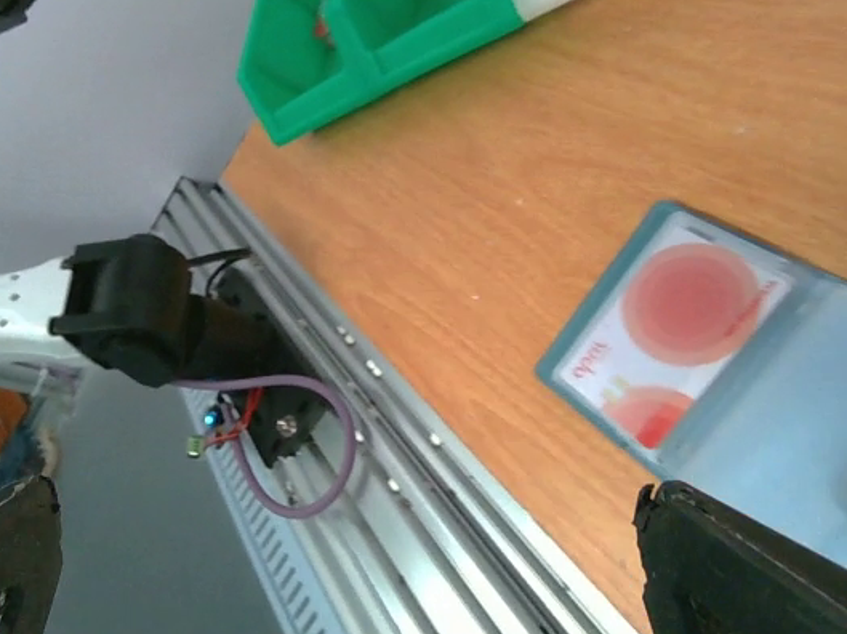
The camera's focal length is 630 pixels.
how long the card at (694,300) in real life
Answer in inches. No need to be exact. about 4 in
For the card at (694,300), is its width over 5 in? no
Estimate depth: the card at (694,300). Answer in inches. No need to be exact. about 10 in
